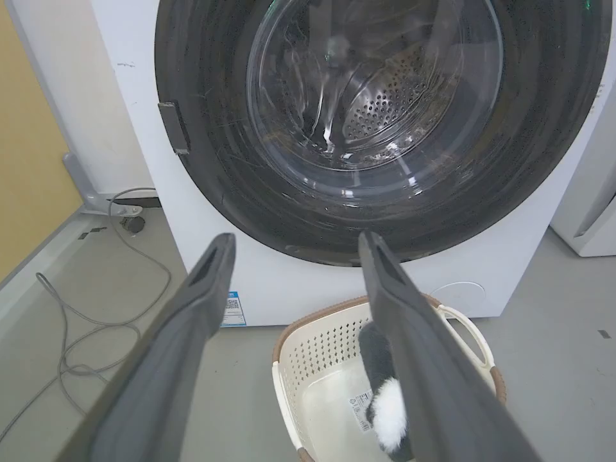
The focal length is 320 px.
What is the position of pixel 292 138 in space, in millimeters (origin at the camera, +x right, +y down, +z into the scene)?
(-23, -131, 441)

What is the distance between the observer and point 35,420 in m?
0.564

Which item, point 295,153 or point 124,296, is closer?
point 295,153

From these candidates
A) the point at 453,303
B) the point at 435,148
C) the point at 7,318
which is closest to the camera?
the point at 435,148

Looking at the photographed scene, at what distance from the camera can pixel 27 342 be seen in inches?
27.87

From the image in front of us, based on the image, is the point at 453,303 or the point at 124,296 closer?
the point at 453,303

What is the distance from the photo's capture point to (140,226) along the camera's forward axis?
40.11 inches

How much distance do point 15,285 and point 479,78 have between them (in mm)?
1135

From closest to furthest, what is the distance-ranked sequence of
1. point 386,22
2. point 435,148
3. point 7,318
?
point 386,22 < point 435,148 < point 7,318

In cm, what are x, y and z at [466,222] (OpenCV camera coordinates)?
(22.4, -1.2, 44.6)

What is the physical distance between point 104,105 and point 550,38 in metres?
1.047

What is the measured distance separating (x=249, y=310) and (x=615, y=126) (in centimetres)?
87.1

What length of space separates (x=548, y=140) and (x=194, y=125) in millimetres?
428

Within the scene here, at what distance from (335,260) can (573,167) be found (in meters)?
0.367

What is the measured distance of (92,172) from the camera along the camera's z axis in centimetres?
102.6

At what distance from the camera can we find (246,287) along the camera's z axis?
1.918 feet

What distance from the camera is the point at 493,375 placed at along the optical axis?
1.387ft

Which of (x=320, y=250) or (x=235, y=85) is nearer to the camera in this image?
(x=235, y=85)

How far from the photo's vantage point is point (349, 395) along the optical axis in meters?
0.568

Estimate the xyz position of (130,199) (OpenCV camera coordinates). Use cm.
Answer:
(-62.0, -11.0, 107.7)

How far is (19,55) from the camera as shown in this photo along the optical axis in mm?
758

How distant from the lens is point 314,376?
586 millimetres

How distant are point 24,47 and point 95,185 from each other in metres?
0.438
